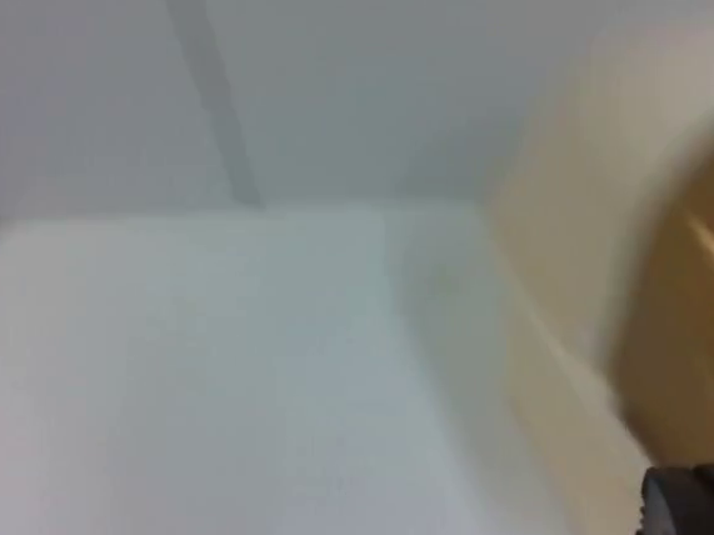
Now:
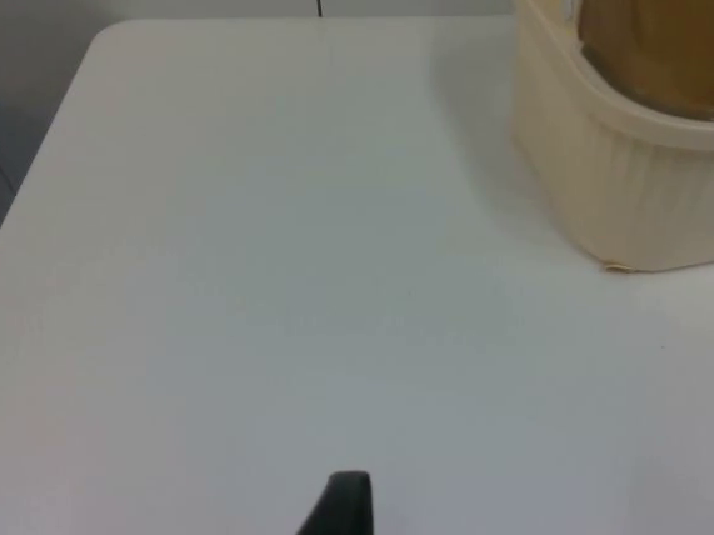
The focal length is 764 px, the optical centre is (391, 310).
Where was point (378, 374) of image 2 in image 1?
out of view
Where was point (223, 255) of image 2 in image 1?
out of view
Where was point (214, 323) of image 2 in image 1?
out of view
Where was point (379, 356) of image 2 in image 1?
out of view
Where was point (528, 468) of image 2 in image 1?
out of view
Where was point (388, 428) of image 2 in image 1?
out of view
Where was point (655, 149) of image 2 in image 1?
out of view
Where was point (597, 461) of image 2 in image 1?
out of view
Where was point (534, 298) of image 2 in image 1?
out of view
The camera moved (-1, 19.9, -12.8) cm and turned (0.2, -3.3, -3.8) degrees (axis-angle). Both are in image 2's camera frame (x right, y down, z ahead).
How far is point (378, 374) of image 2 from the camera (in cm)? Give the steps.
Match in image 1: out of view, so can't triangulate
Estimated depth ≈ 45.5 cm
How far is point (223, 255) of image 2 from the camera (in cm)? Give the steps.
Match in image 1: out of view, so can't triangulate
Estimated depth ≈ 52.8 cm
